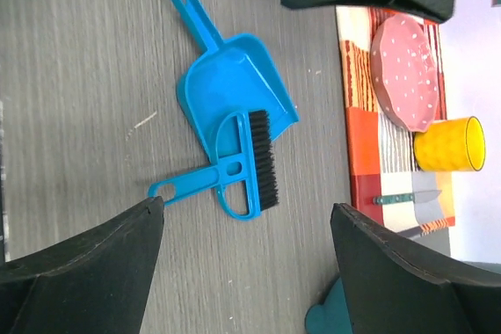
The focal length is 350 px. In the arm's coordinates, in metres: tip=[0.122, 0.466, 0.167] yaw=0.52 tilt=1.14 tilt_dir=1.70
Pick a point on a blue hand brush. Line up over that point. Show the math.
Blue hand brush: at (250, 166)
Spot straight below the gripper: (119, 207)
Offset right in the image: about 0.116 m
Offset up in the image: about 0.041 m
Image right, in the arm's axes = (cos(yaw), sin(yaw)) = (cos(0.52), sin(0.52)) = (0.868, 0.497)
Image up, in the arm's axes = (-sin(yaw), cos(yaw)) = (-0.497, 0.868)
Move = offset right * image right + offset up * image up = 0.116 * (0.868, 0.497) + 0.041 * (-0.497, 0.868) = (0.080, 0.093) m
New position = tip + move = (0.122, 0.466) + (0.080, 0.093) = (0.202, 0.559) m
Distance to move = sqrt(0.080^2 + 0.093^2) = 0.123 m
Lined up before the move (within 0.02 m)? 0.123 >= 0.02, so no
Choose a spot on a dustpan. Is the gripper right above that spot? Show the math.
Dustpan: at (235, 76)
Spot straight below the gripper: (119, 207)
Offset right in the image: about 0.105 m
Offset up in the image: about 0.131 m
Image right, in the arm's axes = (cos(yaw), sin(yaw)) = (cos(0.52), sin(0.52)) = (0.868, 0.497)
Image up, in the arm's axes = (-sin(yaw), cos(yaw)) = (-0.497, 0.868)
Move = offset right * image right + offset up * image up = 0.105 * (0.868, 0.497) + 0.131 * (-0.497, 0.868) = (0.026, 0.166) m
New position = tip + move = (0.122, 0.466) + (0.026, 0.166) = (0.148, 0.632) m
Distance to move = sqrt(0.026^2 + 0.166^2) = 0.168 m
Lined up (within 0.02 m)? 0.168 >= 0.02, so no
